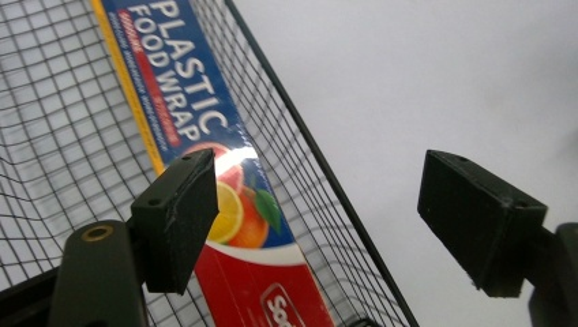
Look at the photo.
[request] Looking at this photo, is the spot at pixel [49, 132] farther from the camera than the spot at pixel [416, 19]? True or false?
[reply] False.
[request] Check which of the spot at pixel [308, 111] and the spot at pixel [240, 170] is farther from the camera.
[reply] spot at pixel [308, 111]
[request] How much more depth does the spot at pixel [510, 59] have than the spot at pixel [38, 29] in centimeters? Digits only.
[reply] 6.4
